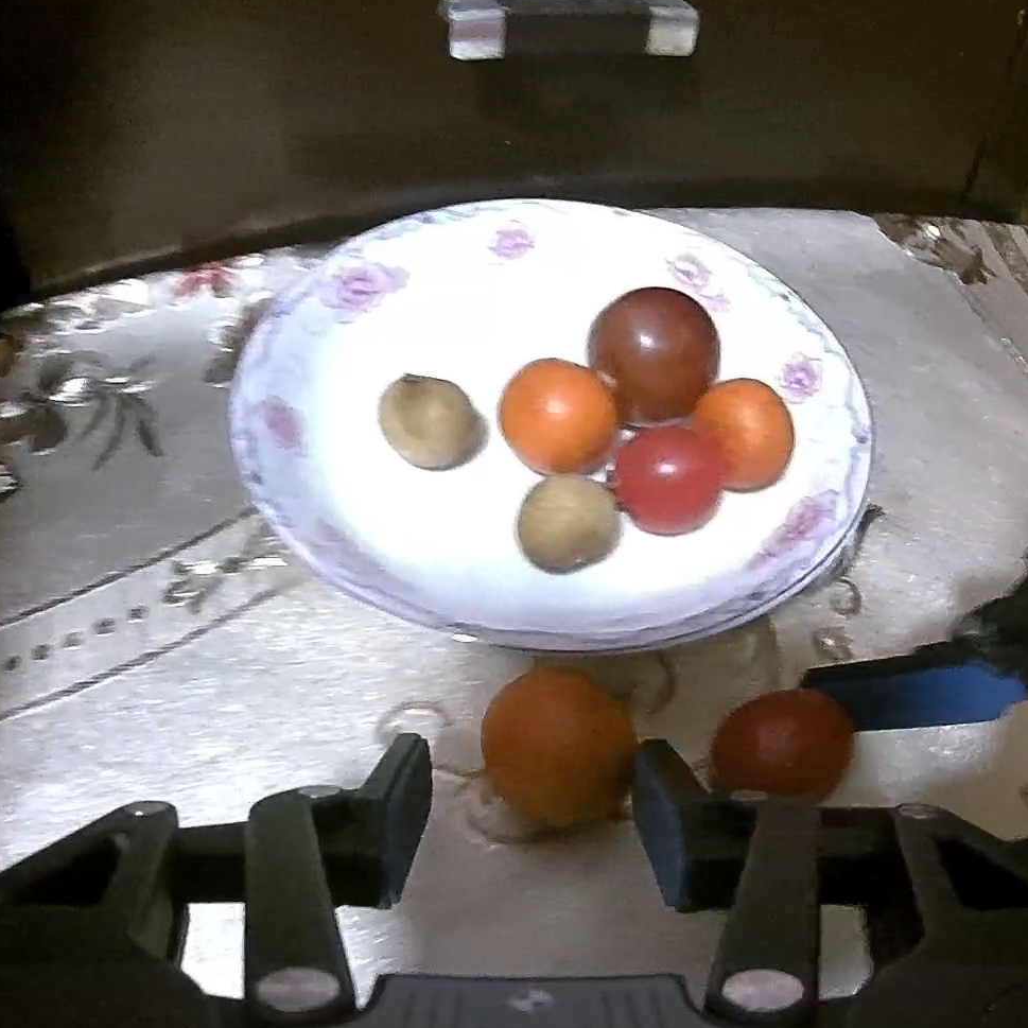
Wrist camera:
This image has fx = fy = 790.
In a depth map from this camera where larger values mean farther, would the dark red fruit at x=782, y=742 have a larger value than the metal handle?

no

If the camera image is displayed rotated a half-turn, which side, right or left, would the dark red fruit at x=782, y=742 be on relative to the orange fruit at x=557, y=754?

left

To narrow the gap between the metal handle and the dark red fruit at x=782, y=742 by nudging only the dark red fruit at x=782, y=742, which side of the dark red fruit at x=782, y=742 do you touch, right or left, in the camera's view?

right

